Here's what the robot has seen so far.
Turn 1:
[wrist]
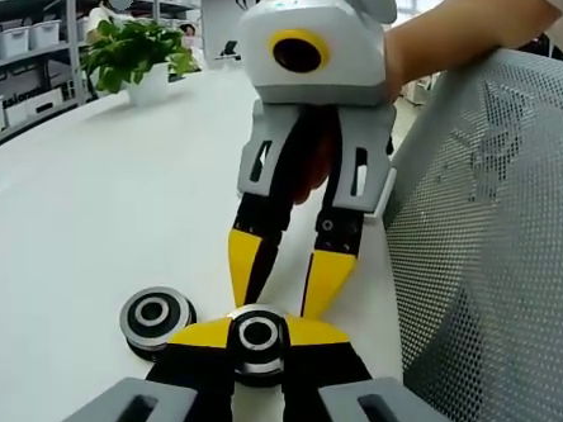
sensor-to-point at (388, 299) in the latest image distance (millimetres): 159
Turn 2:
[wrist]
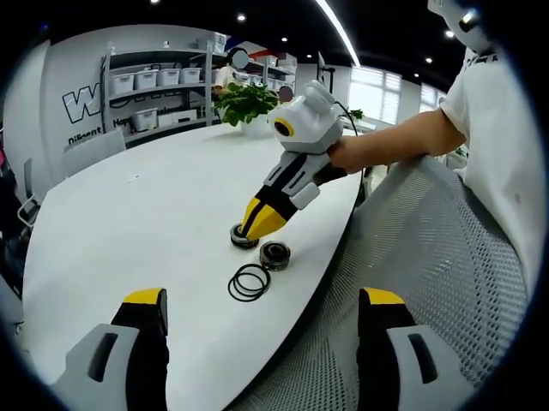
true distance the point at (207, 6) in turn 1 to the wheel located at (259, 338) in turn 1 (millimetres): 6219
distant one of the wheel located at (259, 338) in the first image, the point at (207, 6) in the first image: point at (207, 6) in the first image
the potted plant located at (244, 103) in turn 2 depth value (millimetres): 800
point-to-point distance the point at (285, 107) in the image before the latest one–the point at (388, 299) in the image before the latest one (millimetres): 140
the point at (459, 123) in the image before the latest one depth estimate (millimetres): 195
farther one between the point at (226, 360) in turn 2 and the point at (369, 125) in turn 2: point at (369, 125) in turn 2
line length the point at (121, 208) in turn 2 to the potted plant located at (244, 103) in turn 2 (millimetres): 745
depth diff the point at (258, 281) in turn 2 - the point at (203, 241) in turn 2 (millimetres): -52
